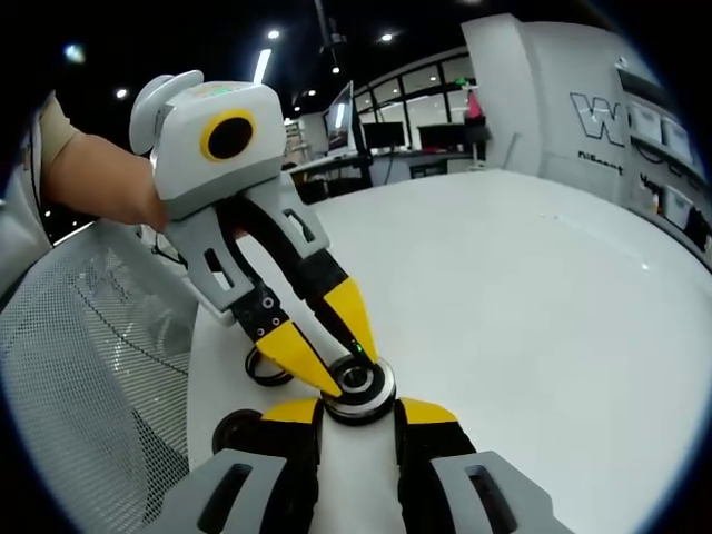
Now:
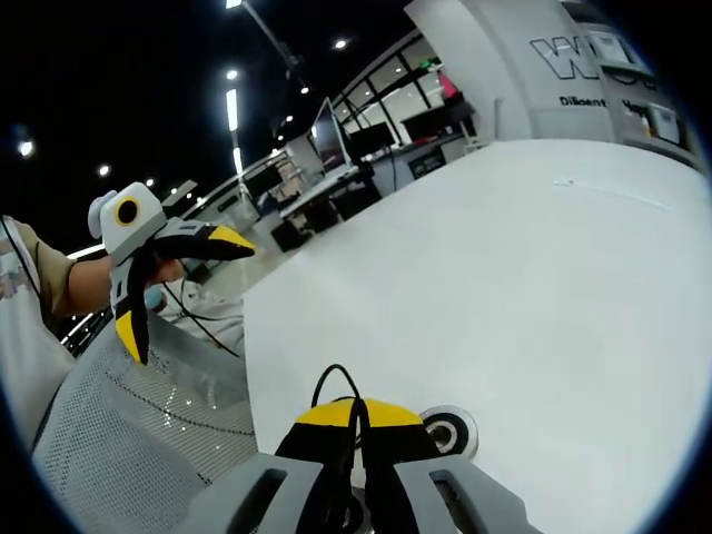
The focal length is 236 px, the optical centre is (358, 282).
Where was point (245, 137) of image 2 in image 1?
hidden
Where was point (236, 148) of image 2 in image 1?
hidden
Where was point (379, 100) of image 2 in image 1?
[404, 101]
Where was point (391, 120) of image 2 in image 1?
[408, 123]
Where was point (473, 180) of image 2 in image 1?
[465, 194]
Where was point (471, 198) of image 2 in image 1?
[457, 207]
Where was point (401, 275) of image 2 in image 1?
[369, 252]
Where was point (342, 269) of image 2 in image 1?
hidden
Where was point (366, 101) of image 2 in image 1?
[391, 98]
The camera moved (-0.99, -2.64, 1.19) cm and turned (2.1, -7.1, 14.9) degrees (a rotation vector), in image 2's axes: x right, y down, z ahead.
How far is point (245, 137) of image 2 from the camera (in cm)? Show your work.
In image 1: hidden, so can't triangulate
Depth ~ 306.2 cm
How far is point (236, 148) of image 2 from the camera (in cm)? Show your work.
In image 1: hidden, so can't triangulate
Depth ~ 313.6 cm
